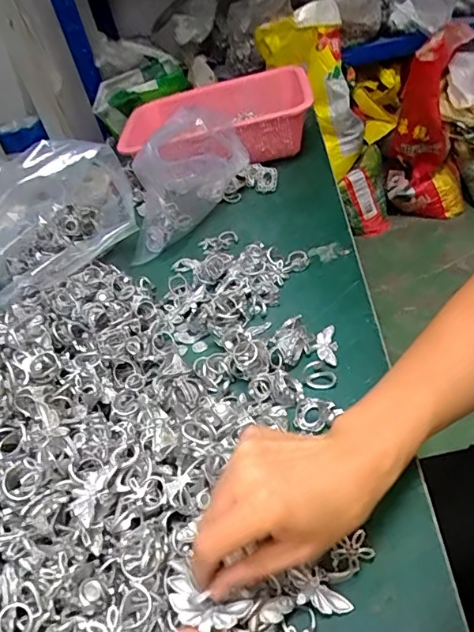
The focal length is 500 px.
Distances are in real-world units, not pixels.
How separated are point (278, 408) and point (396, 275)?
4.565ft

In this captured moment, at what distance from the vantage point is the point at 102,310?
1.581 feet

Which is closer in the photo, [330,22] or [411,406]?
[411,406]

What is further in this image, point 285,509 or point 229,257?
point 229,257

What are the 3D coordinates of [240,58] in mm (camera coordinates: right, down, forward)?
(13, -920, 1778)

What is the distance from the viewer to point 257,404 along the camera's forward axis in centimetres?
42.4

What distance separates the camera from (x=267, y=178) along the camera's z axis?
2.361 ft

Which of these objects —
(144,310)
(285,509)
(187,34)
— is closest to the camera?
(285,509)

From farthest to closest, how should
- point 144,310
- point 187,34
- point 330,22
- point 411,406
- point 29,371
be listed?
point 187,34 > point 330,22 > point 144,310 > point 29,371 > point 411,406

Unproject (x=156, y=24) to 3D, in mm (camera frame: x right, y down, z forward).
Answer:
(-302, -1100, 1880)

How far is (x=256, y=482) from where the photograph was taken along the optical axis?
0.844ft

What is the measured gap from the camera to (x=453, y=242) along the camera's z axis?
174.9 cm

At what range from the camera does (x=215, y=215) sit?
70.3 cm

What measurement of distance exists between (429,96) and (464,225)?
1.585 ft

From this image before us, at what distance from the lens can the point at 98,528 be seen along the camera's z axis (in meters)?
0.33

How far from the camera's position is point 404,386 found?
0.32 m

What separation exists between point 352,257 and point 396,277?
1.19 m

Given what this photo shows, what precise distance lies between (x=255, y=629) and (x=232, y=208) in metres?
0.54

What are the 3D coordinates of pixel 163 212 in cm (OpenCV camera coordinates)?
(-10.4, -14.7, 70.2)

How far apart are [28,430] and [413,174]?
1729 millimetres

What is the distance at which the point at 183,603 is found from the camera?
0.29m

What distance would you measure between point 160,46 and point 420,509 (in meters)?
1.93

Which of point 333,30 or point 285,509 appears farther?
point 333,30
